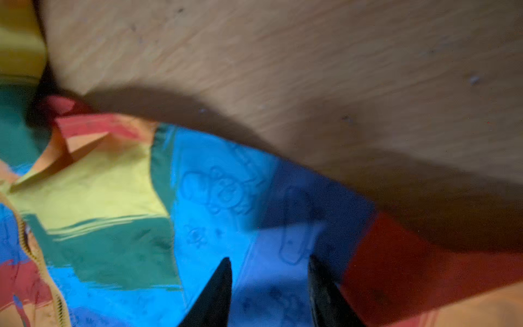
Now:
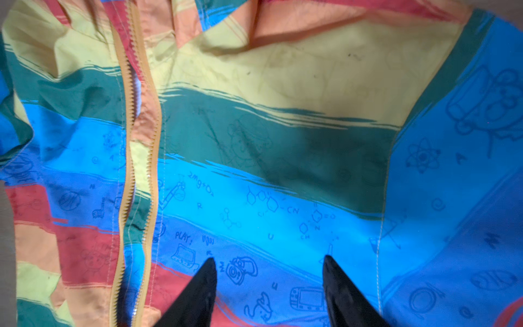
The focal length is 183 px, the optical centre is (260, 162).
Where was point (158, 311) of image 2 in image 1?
out of view
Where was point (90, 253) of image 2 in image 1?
out of view
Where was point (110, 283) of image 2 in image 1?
out of view
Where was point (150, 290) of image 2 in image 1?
out of view
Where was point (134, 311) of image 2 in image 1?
out of view
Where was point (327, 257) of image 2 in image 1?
on the gripper
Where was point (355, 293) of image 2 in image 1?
on the gripper
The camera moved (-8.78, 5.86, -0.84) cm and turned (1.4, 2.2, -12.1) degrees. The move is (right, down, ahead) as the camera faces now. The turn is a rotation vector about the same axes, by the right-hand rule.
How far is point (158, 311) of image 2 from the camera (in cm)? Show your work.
In image 1: out of view, so can't triangulate
Estimated depth ≈ 19.1 cm
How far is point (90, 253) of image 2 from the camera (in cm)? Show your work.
In image 1: out of view, so can't triangulate
Estimated depth ≈ 20.7 cm
